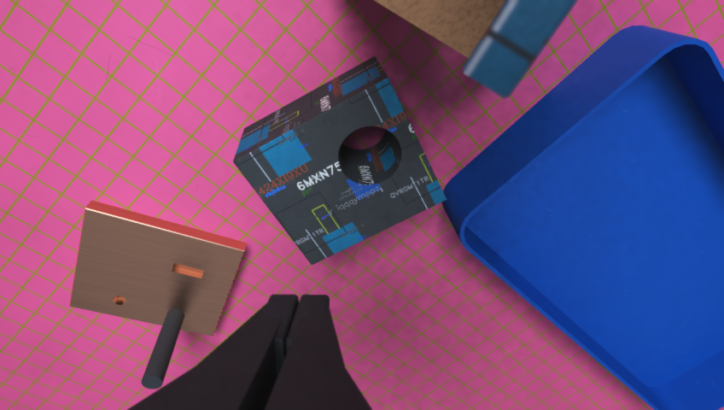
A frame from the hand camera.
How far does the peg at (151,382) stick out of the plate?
around 0.053 metres
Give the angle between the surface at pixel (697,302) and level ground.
around 0 deg
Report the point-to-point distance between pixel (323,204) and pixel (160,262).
around 0.123 metres
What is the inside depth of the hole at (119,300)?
around 0.006 metres
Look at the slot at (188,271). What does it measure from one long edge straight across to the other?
around 0.007 metres
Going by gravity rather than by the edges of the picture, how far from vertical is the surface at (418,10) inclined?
around 90 deg
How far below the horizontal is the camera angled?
around 59 deg
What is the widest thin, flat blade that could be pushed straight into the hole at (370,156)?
around 0.031 metres
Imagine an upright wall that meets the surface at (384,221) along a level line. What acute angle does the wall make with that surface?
around 90 deg
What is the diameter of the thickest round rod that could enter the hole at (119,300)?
around 0.008 metres
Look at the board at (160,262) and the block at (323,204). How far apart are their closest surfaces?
around 0.043 metres
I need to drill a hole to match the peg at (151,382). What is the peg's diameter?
around 0.011 metres
